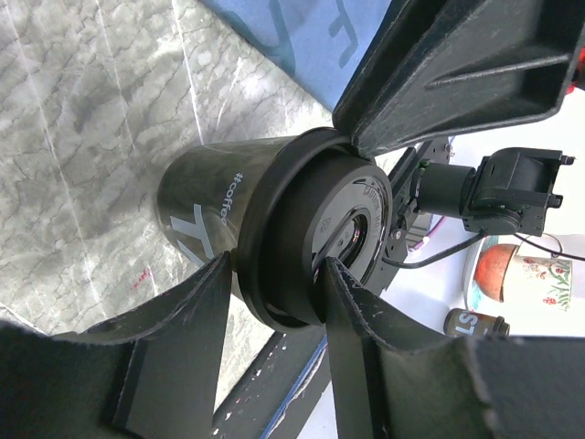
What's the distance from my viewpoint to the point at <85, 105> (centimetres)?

About 16.1 centimetres

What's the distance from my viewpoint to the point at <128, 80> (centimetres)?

About 17.3 centimetres

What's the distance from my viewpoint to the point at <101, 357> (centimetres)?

About 4.7 centimetres

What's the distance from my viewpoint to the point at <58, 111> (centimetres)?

About 15.3 centimetres

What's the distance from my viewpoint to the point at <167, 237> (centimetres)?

About 19.9 centimetres

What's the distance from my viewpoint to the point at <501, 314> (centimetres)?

About 76.1 centimetres

